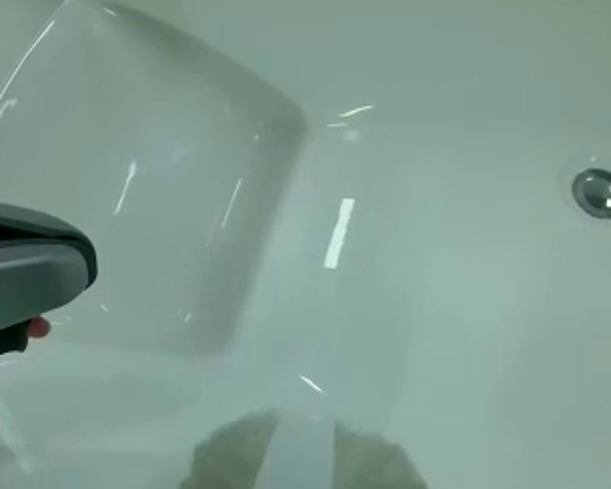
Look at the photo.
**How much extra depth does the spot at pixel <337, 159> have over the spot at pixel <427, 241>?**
~134 millimetres

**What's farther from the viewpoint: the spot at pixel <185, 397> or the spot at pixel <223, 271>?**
the spot at pixel <223, 271>

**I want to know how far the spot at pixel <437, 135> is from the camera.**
~407 millimetres

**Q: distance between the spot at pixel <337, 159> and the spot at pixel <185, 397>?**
~435 millimetres

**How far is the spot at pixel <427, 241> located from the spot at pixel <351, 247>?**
~96 millimetres

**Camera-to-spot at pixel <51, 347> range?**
~393 millimetres

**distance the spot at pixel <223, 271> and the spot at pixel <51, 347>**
~317 millimetres

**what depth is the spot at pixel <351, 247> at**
~398 millimetres

